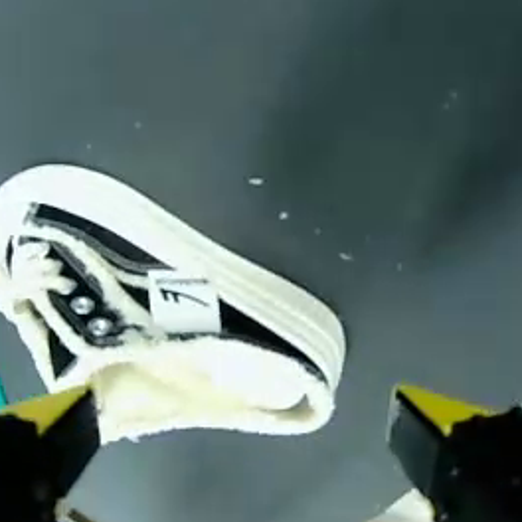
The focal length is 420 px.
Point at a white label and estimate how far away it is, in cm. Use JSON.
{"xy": [182, 301], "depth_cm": 20.1}
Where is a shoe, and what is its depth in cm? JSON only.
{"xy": [125, 303], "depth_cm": 19.8}
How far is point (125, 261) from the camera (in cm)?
21.7
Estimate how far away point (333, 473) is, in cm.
29.8
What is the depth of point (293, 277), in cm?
23.2
